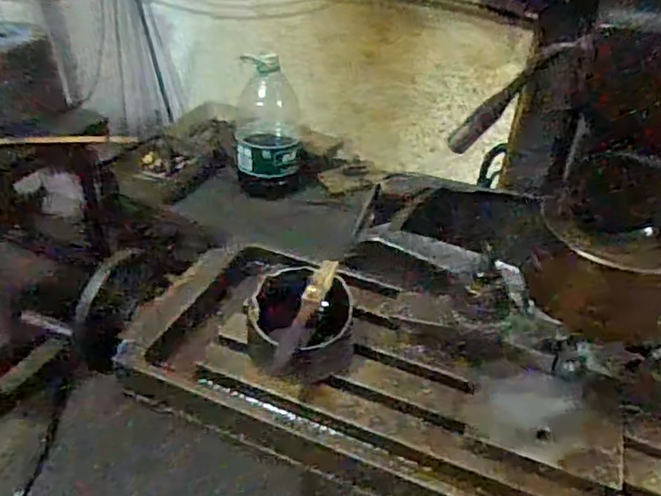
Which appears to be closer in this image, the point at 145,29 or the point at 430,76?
the point at 430,76

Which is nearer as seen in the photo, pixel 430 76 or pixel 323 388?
pixel 323 388

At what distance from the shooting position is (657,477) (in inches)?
20.03

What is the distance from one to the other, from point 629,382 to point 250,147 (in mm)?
1192

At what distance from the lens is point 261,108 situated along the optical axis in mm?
1594

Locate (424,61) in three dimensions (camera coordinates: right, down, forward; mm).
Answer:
(277, -550, 1753)

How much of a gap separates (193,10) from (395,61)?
748 millimetres

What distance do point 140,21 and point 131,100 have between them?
268mm

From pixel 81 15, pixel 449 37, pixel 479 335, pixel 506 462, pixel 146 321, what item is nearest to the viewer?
pixel 506 462

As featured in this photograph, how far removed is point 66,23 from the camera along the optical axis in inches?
75.52

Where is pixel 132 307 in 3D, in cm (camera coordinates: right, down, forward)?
(-21.9, 6.5, 65.6)

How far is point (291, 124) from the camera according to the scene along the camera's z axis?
1.643 m

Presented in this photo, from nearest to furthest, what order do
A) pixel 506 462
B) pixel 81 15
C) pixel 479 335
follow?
pixel 506 462, pixel 479 335, pixel 81 15

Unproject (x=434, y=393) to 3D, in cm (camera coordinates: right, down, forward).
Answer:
(9.8, 13.7, 56.0)

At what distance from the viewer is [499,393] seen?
541 millimetres

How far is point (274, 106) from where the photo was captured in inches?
62.13

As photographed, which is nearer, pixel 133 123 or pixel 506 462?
pixel 506 462

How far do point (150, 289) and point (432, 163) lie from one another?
1.340 metres

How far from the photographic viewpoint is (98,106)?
2043 millimetres

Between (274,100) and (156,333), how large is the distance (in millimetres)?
1044

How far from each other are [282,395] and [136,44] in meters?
1.804

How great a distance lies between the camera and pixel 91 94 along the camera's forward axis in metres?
2.029

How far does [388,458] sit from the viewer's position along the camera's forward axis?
529 millimetres
